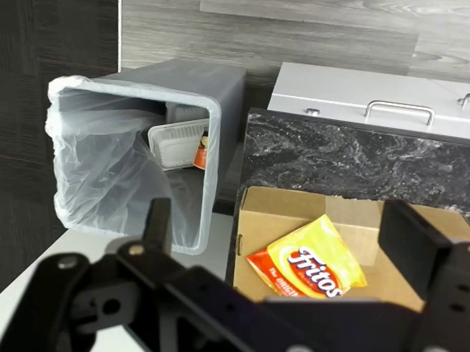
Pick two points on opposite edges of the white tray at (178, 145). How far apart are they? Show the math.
Physical size ≈ 14.3 cm
Edge pixels: (177, 123), (184, 167)
Size in pixels = √((184 - 177)² + (167 - 123)²) = 45 px
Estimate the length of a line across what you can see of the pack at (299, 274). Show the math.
Physical size ≈ 12.4 cm
Edge pixels: (273, 289), (347, 248)
Size in pixels = √((347 - 273)² + (289 - 248)²) = 85 px
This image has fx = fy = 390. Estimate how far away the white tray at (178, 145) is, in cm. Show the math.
Distance from the camera = focal length · physical size / size in pixels = 390 · 14.3 / 45 = 123.9 cm
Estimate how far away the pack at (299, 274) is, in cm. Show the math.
Distance from the camera = focal length · physical size / size in pixels = 390 · 12.4 / 85 = 56.9 cm
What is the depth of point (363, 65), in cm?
142.4
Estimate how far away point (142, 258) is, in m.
0.11
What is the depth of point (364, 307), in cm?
9.5
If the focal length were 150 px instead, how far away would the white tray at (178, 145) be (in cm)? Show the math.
Distance from the camera = focal length · physical size / size in pixels = 150 · 14.3 / 45 = 47.7 cm
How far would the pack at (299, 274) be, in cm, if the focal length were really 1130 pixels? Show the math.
Distance from the camera = focal length · physical size / size in pixels = 1130 · 12.4 / 85 = 164.8 cm
